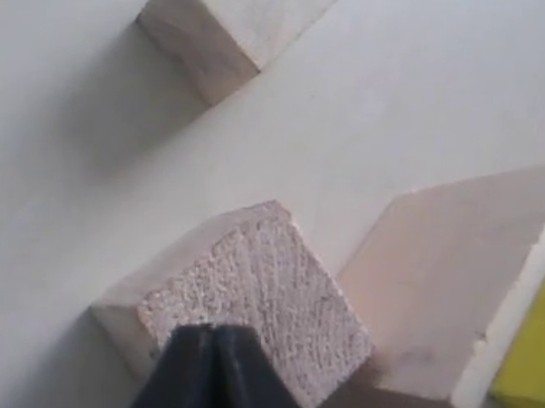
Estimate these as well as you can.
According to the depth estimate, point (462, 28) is 0.291 m from the camera.
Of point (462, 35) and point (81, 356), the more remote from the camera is point (462, 35).
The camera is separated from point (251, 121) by 0.242 m.
